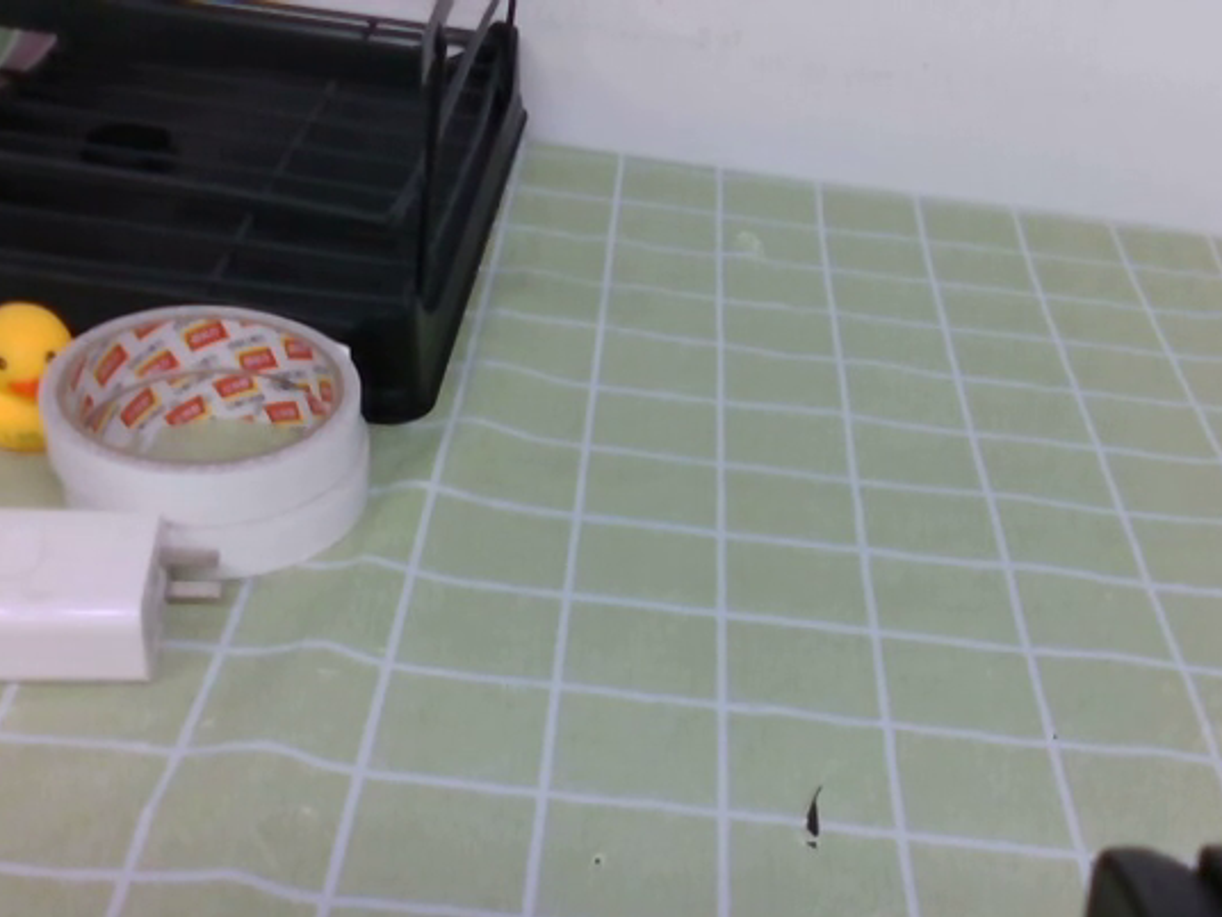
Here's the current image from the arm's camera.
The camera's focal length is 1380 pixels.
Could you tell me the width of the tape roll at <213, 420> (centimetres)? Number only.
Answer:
8.8
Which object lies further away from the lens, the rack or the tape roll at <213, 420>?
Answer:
rack
